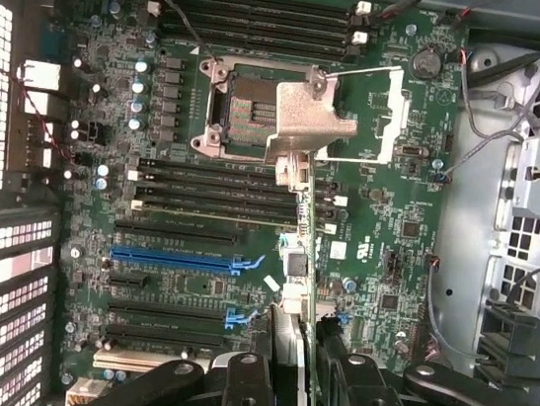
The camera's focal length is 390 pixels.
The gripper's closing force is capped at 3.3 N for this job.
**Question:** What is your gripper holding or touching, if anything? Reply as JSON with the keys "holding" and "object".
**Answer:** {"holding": true, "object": "thin circuit card with a metal bracket, seen edge-on"}

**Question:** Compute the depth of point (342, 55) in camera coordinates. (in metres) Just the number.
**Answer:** 0.284

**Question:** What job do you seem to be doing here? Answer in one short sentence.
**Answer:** I seem to be fitting a part into a computer or taking one out.

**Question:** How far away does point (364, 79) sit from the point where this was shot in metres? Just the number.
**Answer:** 0.290

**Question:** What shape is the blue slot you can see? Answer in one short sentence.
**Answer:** It is a long, narrow rectangle.

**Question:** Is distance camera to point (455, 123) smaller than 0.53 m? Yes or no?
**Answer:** yes

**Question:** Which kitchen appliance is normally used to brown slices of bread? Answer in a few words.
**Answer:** A toaster

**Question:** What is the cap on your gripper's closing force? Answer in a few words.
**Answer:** 3.3 N

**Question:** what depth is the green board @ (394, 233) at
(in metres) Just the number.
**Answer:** 0.296

